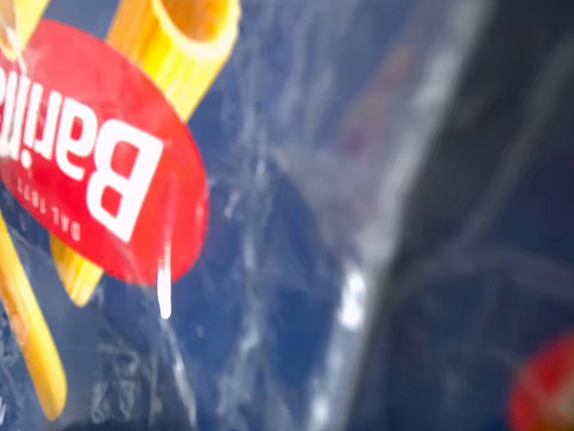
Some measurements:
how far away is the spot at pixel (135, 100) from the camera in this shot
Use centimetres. approximately 6.1 centimetres
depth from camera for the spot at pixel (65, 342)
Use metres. approximately 0.077 metres
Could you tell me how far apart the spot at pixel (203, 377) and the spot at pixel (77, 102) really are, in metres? approximately 0.049 metres
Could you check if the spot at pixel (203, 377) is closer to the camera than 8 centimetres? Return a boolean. true
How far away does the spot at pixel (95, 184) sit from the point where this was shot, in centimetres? approximately 6.7 centimetres
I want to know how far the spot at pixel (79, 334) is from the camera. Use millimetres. approximately 74 millimetres
